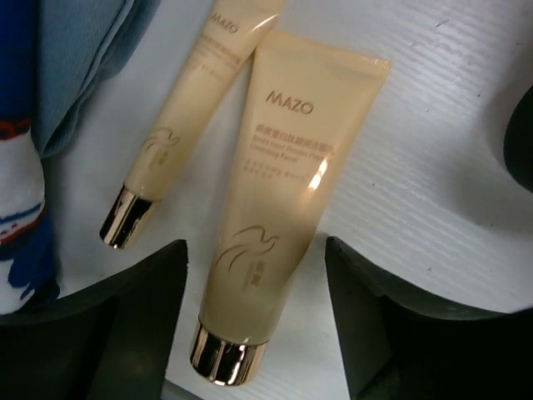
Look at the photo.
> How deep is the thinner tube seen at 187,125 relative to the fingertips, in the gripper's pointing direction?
around 2.9 centimetres
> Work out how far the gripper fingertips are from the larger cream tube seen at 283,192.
around 3.4 centimetres
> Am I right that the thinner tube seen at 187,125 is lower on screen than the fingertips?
no
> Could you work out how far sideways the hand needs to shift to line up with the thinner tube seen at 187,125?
2.7 centimetres left
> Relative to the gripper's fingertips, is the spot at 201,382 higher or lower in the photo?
lower
